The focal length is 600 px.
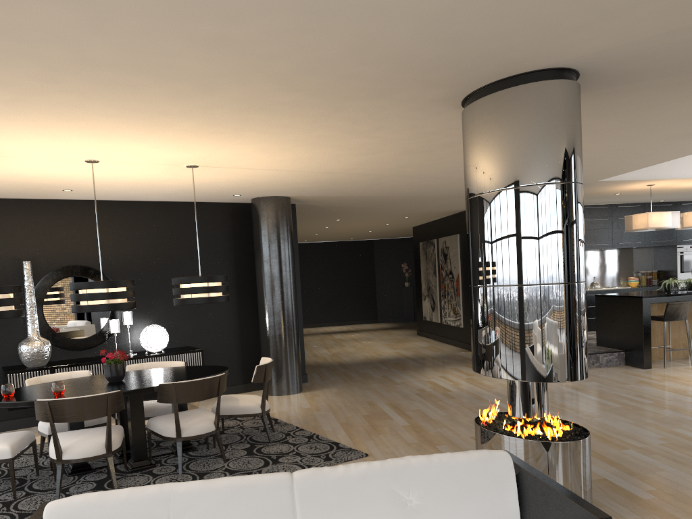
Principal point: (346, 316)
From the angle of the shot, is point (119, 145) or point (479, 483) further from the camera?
point (119, 145)

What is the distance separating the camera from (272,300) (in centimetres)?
817

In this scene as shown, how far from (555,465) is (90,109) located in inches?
143

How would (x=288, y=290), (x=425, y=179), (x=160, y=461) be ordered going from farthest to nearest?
(x=288, y=290), (x=425, y=179), (x=160, y=461)

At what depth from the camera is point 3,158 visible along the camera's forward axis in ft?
16.3

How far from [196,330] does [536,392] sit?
549 cm

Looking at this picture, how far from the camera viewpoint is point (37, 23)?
2519 millimetres

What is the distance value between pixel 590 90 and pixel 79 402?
4257 mm

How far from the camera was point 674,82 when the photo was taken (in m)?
3.87

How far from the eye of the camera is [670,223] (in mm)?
8980

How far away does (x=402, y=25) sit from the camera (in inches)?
108

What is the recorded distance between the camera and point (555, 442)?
361cm

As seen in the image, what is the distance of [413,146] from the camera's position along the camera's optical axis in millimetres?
5393

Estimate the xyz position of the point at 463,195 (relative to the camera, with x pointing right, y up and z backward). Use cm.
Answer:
(182, 187, -921)

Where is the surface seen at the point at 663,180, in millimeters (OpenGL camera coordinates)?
(4679, 2000, -8780)

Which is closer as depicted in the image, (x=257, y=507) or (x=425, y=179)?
(x=257, y=507)

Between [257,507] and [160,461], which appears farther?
[160,461]

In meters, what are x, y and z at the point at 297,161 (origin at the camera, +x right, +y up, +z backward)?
(-0.47, 1.50, -5.77)

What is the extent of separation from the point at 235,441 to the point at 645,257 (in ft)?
34.5

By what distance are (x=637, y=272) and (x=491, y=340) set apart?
34.4 feet

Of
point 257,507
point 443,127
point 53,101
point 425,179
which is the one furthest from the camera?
point 425,179

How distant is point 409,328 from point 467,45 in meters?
14.1

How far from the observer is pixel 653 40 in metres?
3.12
